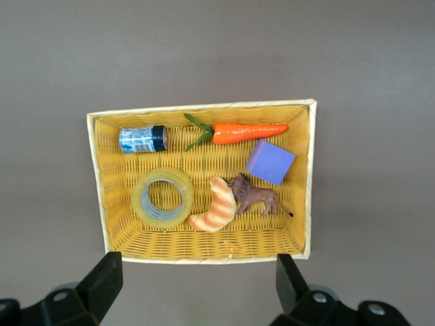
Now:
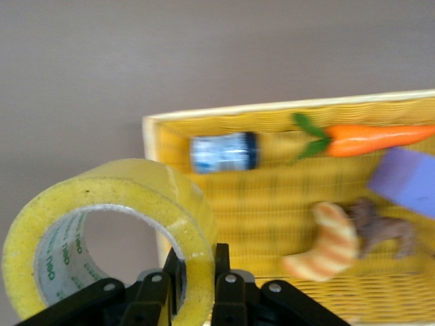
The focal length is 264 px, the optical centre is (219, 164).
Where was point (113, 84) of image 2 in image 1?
[69, 89]
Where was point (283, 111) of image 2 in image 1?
[176, 111]
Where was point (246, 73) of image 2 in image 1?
[161, 86]
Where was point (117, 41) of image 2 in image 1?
[72, 60]
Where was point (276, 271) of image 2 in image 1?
[186, 226]
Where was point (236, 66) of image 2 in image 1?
[155, 80]
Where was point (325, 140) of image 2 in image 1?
[211, 132]
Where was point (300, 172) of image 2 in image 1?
[200, 155]
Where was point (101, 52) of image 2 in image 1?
[61, 67]
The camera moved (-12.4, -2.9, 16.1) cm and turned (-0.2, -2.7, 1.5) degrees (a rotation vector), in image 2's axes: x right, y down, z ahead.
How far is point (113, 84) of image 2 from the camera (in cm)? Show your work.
In image 1: (69, 89)
Lens distortion: small
With the camera's turn undone = (69, 89) rotated by (0.2, 2.7, -1.5) degrees = (83, 94)
Shift in x = 83 - 113 = -30 px
Pixels from centre = 83 - 219 = -136 px
Depth = (focal length × move right - pixels from centre × move ahead) / shift = (264 × (-12.4) - (-136) × 16.1) / (-30) = (-3273.6 - (-2189.6)) / (-30) = -1084 / (-30) = 36.1 cm
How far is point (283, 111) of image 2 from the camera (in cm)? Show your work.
In image 1: (176, 111)
Lens distortion: small
With the camera's turn undone = (176, 111) rotated by (0.2, 2.7, -1.5) degrees = (187, 111)
Shift in x = 187 - 283 = -96 px
Pixels from centre = 187 - 219 = -32 px
Depth = (focal length × move right - pixels from centre × move ahead) / shift = (264 × (-12.4) - (-32) × 16.1) / (-96) = (-3273.6 - (-515.2)) / (-96) = -2758.4 / (-96) = 28.7 cm
